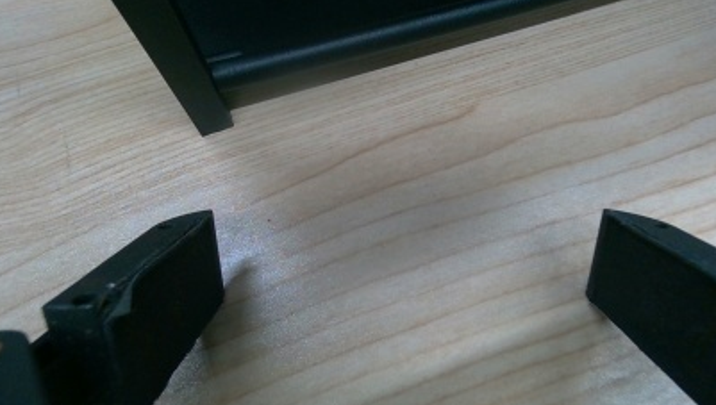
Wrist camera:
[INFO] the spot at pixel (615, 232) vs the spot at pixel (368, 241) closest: The spot at pixel (615, 232).
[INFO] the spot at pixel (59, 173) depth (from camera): 0.11 m.
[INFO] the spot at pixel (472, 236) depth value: 0.10 m.
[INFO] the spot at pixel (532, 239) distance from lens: 0.10 m.
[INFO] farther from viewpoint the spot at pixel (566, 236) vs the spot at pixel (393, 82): The spot at pixel (393, 82).
